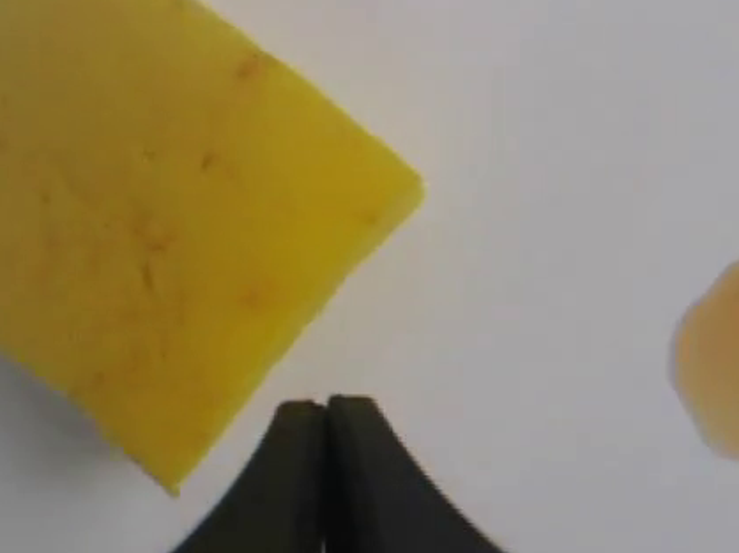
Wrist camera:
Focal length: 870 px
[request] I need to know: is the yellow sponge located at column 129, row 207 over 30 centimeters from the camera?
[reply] no
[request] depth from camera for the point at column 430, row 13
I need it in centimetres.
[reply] 25
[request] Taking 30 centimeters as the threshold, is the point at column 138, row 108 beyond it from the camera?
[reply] no
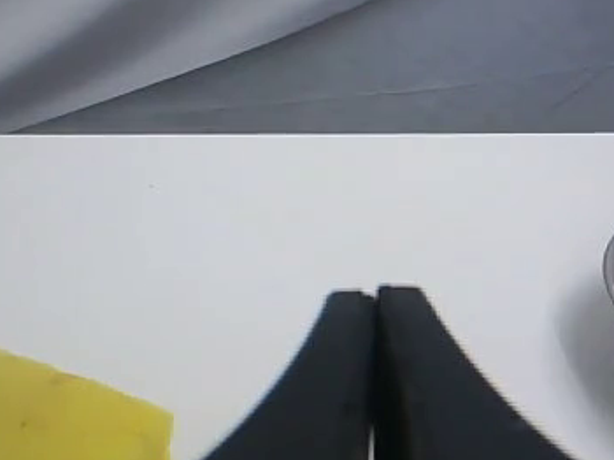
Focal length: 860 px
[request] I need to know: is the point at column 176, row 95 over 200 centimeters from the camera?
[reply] no
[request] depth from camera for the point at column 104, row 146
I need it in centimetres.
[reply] 66
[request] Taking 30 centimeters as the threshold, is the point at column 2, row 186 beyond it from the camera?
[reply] yes
